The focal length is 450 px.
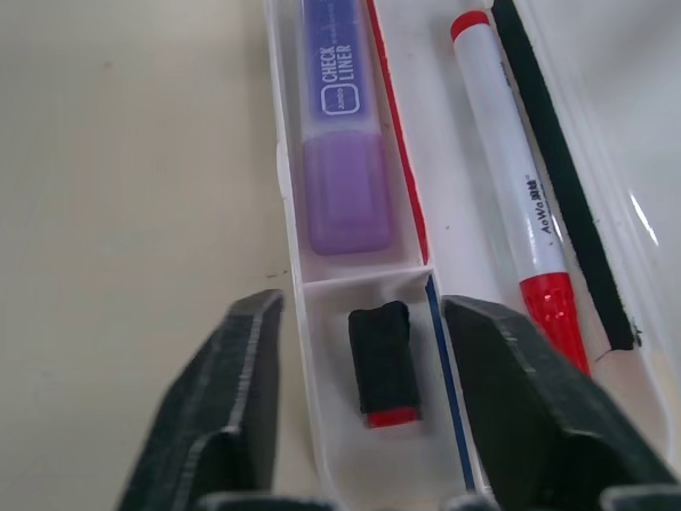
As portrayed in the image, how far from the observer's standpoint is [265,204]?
0.14 meters

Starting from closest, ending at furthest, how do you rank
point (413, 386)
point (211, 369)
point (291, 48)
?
1. point (211, 369)
2. point (413, 386)
3. point (291, 48)

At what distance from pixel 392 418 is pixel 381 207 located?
57 millimetres

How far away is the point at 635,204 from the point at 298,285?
0.10m

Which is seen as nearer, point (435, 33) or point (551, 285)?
point (551, 285)

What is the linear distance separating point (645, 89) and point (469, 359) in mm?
113

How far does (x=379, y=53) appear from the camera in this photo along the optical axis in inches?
5.94

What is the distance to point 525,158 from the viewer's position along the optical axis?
0.14m

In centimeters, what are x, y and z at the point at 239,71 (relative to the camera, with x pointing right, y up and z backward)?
(-3.6, 6.6, -16.2)

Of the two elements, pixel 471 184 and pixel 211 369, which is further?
pixel 471 184

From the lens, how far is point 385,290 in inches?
5.07

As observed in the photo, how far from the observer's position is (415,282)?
0.423 ft

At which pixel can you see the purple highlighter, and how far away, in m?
(344,164), 0.130 m

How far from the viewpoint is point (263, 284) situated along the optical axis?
13.7cm

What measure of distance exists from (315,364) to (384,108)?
3.27 inches

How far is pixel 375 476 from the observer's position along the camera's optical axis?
0.388 ft

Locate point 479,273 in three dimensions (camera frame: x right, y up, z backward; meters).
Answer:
(0.041, -0.005, -0.135)

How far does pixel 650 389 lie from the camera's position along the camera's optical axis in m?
0.12
